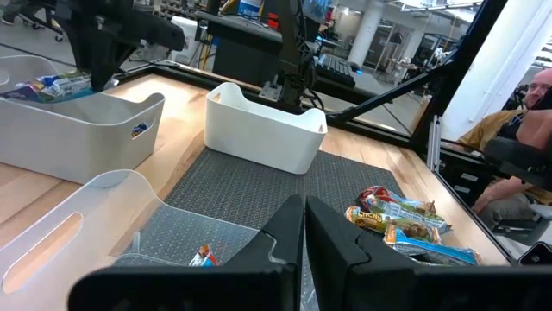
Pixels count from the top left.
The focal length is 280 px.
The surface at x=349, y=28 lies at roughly 331 cm from the camera.
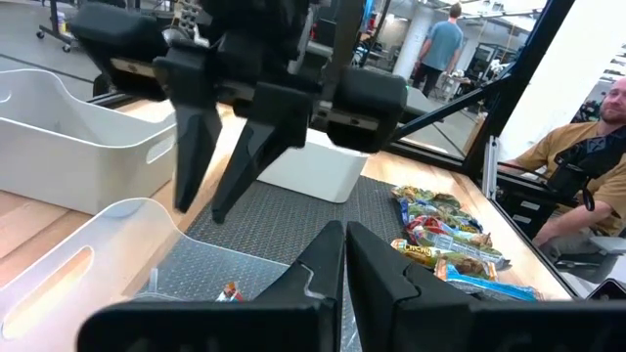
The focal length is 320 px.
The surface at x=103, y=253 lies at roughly 23 cm from the camera.
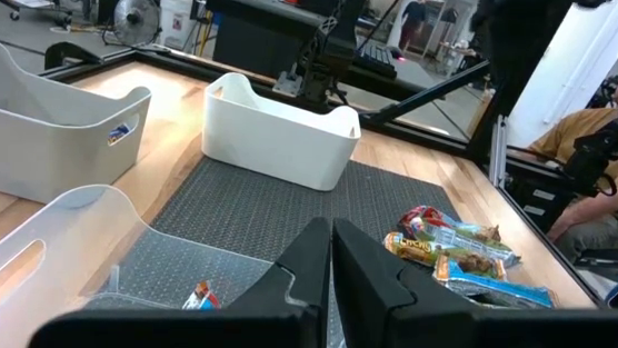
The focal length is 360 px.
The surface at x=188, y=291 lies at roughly 26 cm from the camera.
